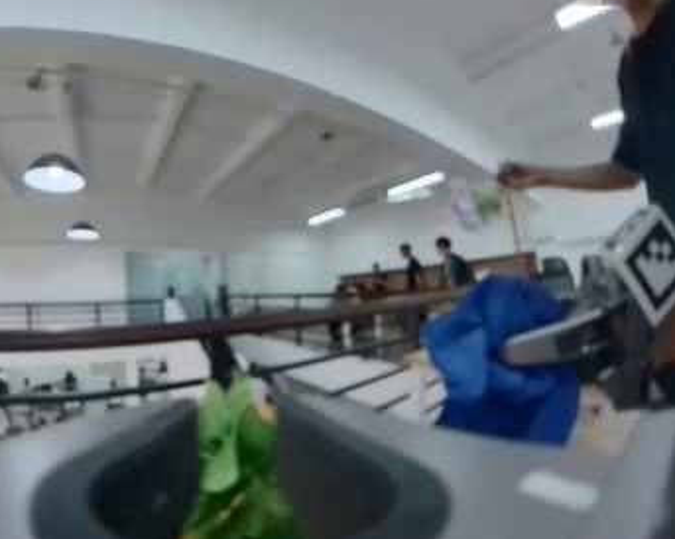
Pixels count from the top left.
* **the point at <132, 223> depth from viewpoint:** 5.38m.
* **depth to the point at <420, 126>:** 2.19m.
* **farther target (the point at <50, 244>, the point at <359, 22>):** The point at <50, 244>.
* **the point at <50, 264> camera range:** 4.06m.
* **lens-to-point at <34, 115> distance:** 2.22m.
* **the point at <429, 65> depth estimate:** 2.73m.
